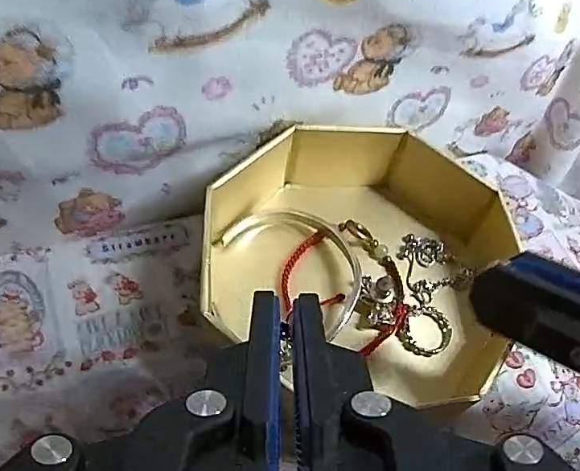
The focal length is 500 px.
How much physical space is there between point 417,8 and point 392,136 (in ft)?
0.200

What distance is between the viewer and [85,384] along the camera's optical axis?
0.166m

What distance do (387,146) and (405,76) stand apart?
0.107 feet

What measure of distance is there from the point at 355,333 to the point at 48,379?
120 mm

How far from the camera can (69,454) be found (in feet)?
0.218

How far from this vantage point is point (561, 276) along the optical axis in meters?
0.126

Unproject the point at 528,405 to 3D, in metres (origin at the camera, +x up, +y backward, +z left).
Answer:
(-0.074, -0.183, -0.100)

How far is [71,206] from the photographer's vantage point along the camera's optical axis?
18.4 cm

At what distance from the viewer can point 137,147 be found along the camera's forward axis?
172 mm

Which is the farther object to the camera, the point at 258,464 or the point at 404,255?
the point at 404,255

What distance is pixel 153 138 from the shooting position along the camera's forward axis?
172mm

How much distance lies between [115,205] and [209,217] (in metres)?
0.050

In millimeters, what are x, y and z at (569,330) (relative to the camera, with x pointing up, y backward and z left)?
(-26, -109, -70)

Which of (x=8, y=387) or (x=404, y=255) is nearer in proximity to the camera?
(x=8, y=387)

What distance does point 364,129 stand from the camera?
20.7cm

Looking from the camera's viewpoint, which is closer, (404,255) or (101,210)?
(101,210)

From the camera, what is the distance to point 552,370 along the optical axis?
7.56 inches

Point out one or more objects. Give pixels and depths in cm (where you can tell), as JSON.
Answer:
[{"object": "gold octagonal box", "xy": [450, 165], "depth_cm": 20.4}, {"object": "red cord bracelet", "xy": [309, 257]}]
